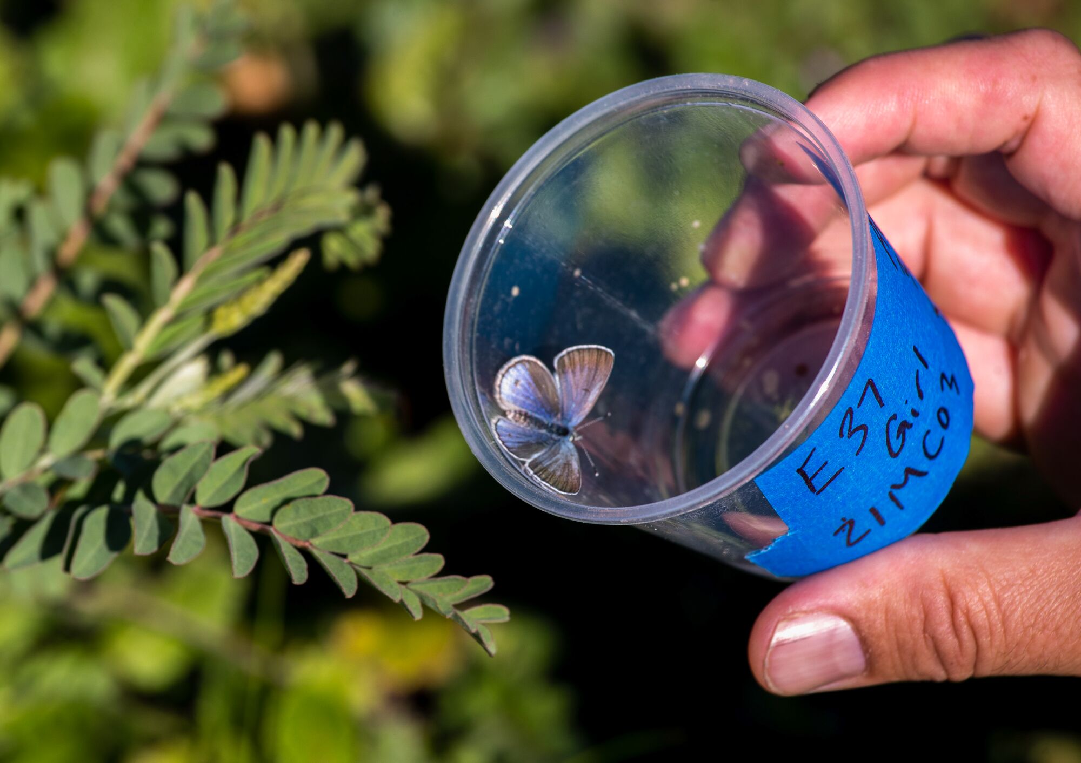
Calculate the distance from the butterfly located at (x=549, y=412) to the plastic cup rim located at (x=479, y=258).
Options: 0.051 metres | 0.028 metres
0.028 metres
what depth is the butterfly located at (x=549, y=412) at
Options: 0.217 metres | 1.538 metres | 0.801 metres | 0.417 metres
0.217 metres
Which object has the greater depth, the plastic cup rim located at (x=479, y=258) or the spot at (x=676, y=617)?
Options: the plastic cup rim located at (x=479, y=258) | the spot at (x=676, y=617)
the spot at (x=676, y=617)
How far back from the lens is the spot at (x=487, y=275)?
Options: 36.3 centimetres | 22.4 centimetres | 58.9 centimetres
22.4 centimetres
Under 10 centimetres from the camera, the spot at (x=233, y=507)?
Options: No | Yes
No
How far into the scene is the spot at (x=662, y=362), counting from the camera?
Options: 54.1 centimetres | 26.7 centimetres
26.7 centimetres
